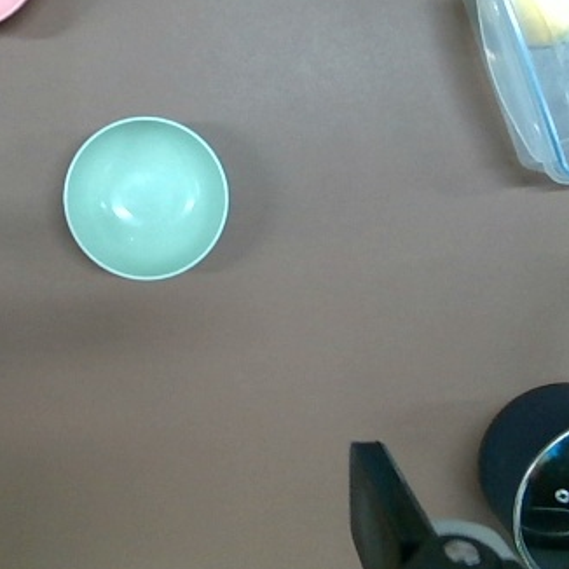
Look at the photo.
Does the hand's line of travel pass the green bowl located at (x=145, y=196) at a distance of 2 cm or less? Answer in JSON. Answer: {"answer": false}
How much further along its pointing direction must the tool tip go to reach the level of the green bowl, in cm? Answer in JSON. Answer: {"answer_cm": 44.5}
